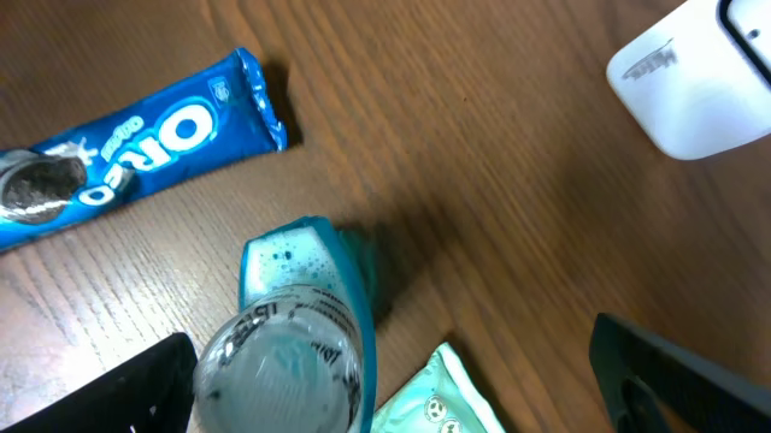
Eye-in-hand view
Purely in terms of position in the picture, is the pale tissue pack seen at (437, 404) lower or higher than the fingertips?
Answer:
The pale tissue pack seen at (437, 404) is lower in the picture.
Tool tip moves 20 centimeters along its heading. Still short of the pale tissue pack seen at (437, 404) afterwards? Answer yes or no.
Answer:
no
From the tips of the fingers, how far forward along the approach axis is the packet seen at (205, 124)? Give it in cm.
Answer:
Close to 14.5 centimeters.
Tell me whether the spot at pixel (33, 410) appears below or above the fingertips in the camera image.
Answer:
In the camera image, the spot at pixel (33, 410) is below the fingertips.
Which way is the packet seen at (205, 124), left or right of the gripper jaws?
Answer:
Confirmed: left.
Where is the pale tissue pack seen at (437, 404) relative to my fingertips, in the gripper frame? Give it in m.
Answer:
Move 0.031 meters to the right, 0.117 meters down and 0.083 meters forward.
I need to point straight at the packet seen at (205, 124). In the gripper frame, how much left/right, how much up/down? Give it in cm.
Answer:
In the end effector's frame, pointing the fingers straight at the packet seen at (205, 124) calls for a shift of 9.9 centimeters to the left and 2.7 centimeters up.
